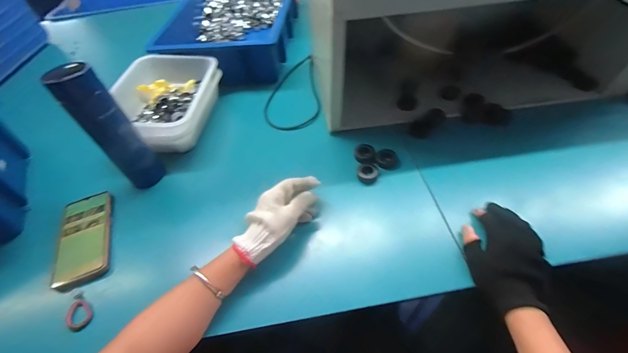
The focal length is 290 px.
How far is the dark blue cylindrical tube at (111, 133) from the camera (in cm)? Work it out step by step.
Opposite edges: (57, 65), (159, 180)
Physical size across the view ~ 25.7 cm
Apparent size = sqrt((159 - 57)**2 + (180 - 65)**2) = 154 px
Depth = focal length * physical size / apparent size = 290 * 25.7 / 154 = 48.4 cm
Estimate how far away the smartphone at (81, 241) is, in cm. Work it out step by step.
Opposite edges: (94, 194), (77, 286)
Physical size across the view ~ 15.9 cm
Apparent size = sqrt((94 - 77)**2 + (286 - 194)**2) = 94 px
Depth = focal length * physical size / apparent size = 290 * 15.9 / 94 = 49.1 cm
